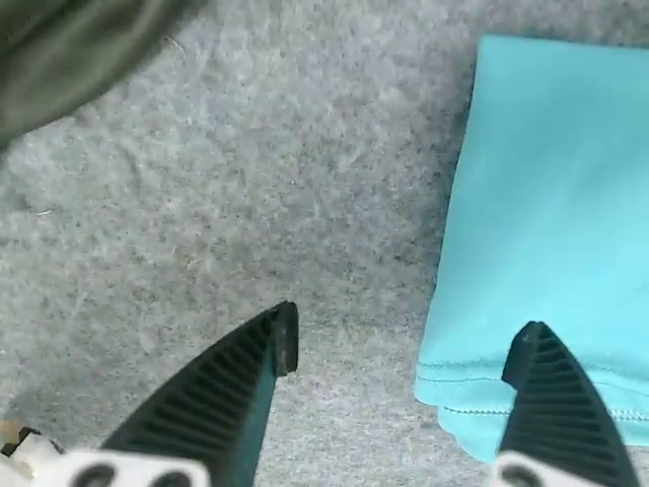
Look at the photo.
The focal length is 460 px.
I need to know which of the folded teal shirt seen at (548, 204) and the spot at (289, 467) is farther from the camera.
spot at (289, 467)
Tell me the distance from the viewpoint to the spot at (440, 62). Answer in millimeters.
171
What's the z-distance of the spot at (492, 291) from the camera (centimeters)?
18.4
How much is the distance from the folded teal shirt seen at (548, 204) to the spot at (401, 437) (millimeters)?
149
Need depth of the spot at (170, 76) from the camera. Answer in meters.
0.173
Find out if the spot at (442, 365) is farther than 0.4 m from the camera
No.
